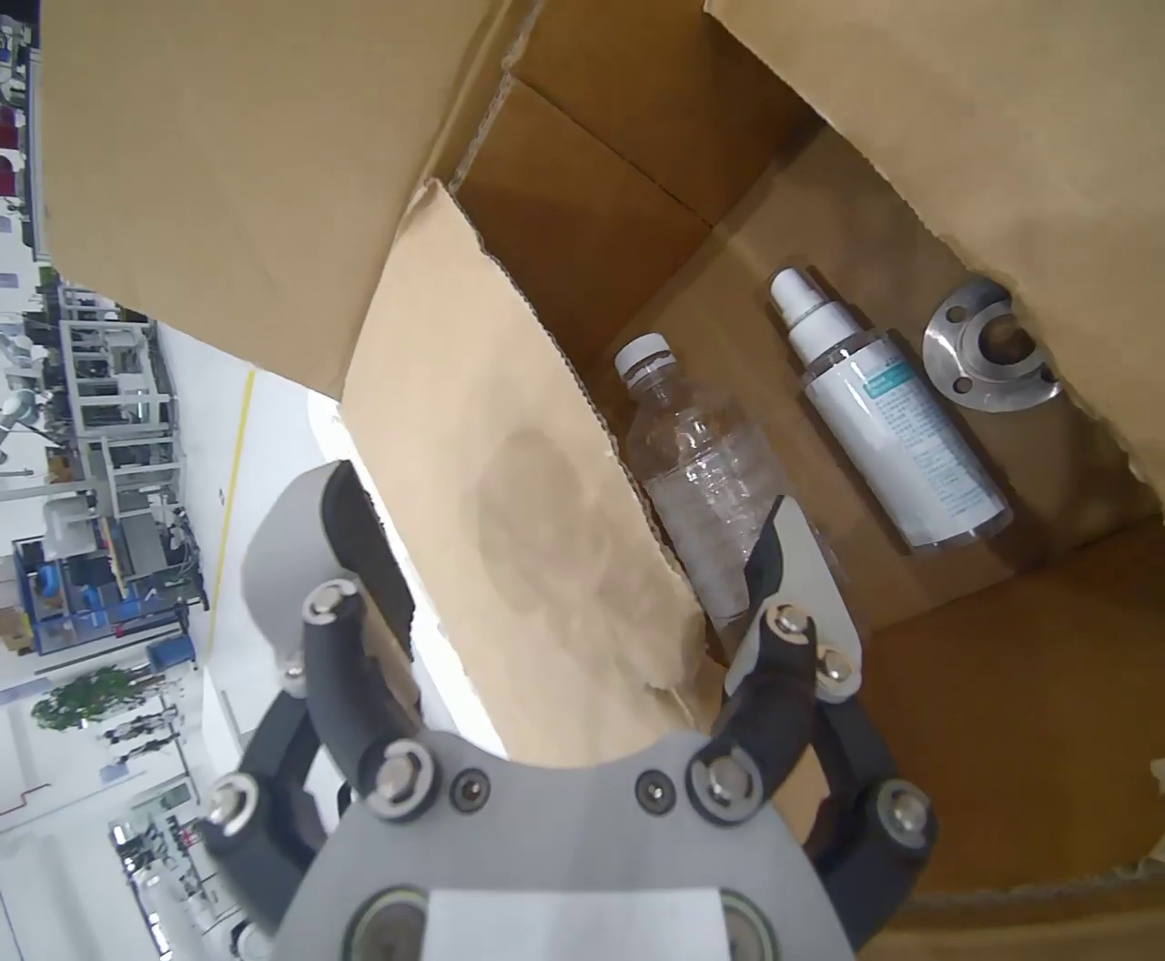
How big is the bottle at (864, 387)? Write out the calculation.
Physical span ≈ 13.9 cm
Opposite edges: (785, 269), (969, 541)
Span in the image = sqrt((969 - 785)^2 + (541 - 269)^2) = 328 px
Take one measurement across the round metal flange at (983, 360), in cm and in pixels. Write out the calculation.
Physical span ≈ 5.4 cm
Opposite edges: (947, 297), (1012, 411)
Span in the image = sqrt((1012 - 947)^2 + (411 - 297)^2) = 131 px
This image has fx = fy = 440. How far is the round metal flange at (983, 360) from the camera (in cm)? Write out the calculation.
Depth = focal length * physical span / span in the image = 440 * 5.4 / 131 = 18.1 cm
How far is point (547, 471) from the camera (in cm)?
12.8
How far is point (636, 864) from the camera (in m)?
0.051
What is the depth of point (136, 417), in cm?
390.8
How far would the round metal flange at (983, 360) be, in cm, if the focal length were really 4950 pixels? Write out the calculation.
Depth = focal length * physical span / span in the image = 4950 * 5.4 / 131 = 204.0 cm
